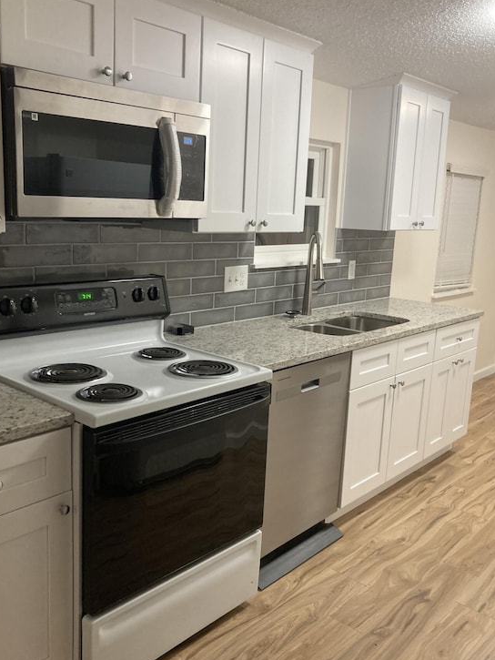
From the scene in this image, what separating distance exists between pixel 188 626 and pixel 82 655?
15.5 inches

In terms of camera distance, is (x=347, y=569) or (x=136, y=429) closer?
(x=136, y=429)

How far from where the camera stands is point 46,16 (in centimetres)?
182

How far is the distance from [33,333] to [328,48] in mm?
1862

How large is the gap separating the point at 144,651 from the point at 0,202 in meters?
1.45

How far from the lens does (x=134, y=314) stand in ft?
7.90

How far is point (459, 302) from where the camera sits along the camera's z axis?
208 inches

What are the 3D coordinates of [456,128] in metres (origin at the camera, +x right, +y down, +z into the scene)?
(1.58, -1.52, 4.70)

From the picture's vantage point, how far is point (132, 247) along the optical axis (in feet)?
8.28

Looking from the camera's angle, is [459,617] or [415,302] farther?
[415,302]

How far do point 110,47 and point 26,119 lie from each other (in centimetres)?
42

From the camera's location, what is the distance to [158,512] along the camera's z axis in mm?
1847

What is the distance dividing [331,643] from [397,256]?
9.13 feet

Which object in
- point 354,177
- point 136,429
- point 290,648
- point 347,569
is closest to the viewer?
point 136,429

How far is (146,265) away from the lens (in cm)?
259

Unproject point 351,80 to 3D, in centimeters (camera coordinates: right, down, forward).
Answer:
(57, -138, 343)

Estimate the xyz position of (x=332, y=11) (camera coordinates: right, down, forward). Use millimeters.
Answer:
(322, -1205, 2351)

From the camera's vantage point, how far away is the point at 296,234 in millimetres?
3456

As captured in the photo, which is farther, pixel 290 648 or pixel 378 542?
pixel 378 542

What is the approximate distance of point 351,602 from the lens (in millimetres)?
2399

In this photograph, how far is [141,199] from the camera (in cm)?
209

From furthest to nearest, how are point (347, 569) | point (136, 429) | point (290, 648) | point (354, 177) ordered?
point (354, 177) → point (347, 569) → point (290, 648) → point (136, 429)

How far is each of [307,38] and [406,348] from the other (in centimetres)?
153
